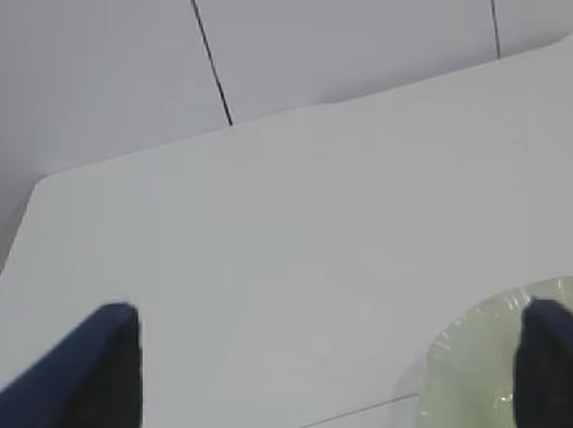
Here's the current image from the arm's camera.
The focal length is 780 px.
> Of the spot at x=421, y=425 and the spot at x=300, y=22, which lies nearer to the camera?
spot at x=421, y=425
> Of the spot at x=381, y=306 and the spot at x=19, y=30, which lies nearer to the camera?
spot at x=381, y=306
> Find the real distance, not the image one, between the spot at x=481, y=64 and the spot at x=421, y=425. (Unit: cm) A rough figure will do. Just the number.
69
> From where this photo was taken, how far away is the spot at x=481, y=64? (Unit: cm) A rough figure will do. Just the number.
106
